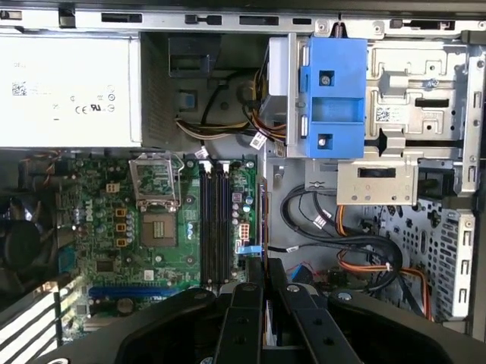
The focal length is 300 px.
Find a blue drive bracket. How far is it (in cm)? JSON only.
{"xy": [332, 80], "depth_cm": 20.6}
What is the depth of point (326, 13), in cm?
20.2
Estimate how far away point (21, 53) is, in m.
0.21
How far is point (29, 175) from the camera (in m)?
0.30
